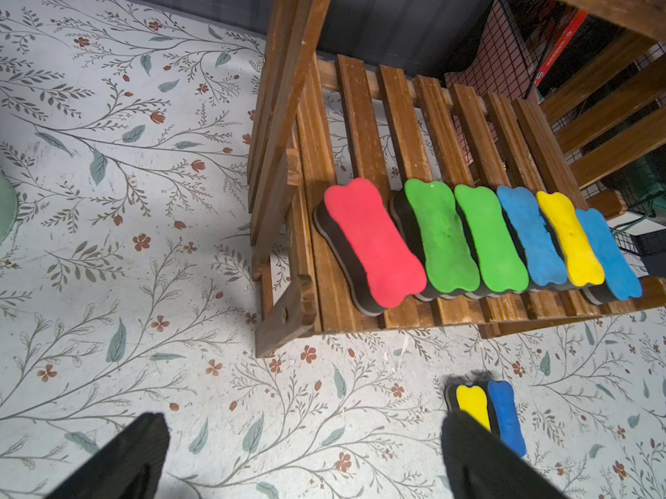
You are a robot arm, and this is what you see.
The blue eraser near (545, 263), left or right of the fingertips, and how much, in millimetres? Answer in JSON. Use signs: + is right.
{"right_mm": 158}
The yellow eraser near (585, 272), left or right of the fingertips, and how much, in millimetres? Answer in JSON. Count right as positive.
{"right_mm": 191}
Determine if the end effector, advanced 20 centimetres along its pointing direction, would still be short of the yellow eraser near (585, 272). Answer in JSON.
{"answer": false}
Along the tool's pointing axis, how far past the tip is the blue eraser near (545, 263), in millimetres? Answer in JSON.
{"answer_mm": 105}
